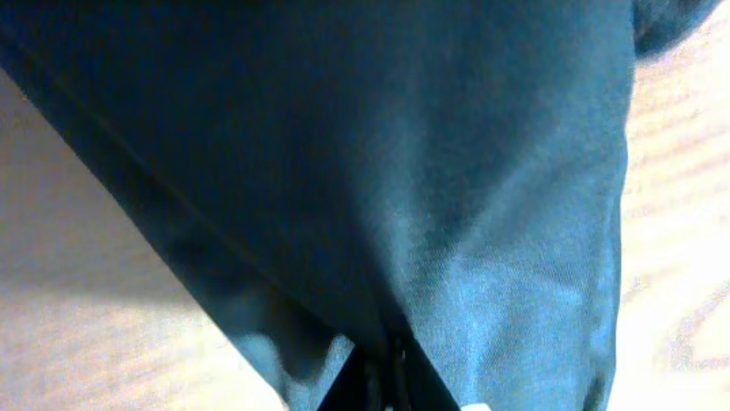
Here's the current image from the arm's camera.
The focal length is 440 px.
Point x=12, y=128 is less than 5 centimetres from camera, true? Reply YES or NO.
NO
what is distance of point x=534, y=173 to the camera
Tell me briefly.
Measured from the camera, point x=534, y=173 is 8.9 centimetres away.
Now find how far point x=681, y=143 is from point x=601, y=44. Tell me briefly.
The real-world distance between point x=601, y=44 and point x=681, y=143 is approximately 3.8 centimetres.
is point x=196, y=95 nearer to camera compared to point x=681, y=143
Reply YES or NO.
YES
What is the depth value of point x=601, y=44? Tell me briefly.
The z-distance from the camera to point x=601, y=44 is 7.9 centimetres.
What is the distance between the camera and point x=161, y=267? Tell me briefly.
Point x=161, y=267 is at a depth of 8.6 centimetres.
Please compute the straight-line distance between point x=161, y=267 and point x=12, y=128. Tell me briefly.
The actual distance between point x=161, y=267 and point x=12, y=128 is close to 3.2 centimetres.
